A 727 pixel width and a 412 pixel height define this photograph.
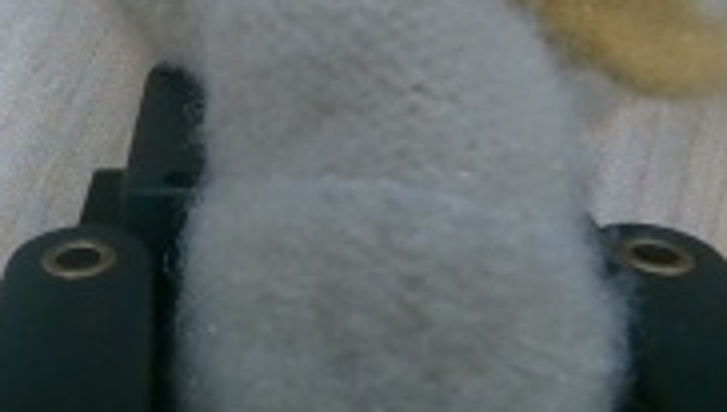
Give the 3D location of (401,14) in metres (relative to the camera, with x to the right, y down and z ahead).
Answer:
(0.003, -0.016, 0.073)

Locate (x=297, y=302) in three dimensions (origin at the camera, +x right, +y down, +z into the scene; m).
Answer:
(-0.005, 0.007, 0.069)

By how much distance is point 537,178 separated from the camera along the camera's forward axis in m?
0.07

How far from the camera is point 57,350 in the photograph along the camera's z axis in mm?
66

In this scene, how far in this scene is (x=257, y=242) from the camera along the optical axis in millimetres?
71

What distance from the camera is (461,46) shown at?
74mm

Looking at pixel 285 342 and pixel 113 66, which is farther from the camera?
pixel 113 66

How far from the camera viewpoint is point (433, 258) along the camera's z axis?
6.8 cm

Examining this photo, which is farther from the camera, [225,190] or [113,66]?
[113,66]

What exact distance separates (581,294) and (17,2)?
3.28 inches

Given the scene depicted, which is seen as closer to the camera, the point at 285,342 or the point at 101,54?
the point at 285,342

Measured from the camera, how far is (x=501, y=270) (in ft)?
0.23

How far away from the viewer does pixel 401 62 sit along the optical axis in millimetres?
73

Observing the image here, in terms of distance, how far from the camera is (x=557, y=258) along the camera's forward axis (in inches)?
2.82

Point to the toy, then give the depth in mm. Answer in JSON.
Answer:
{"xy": [385, 342], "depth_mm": 67}

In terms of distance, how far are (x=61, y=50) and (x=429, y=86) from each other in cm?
6.1
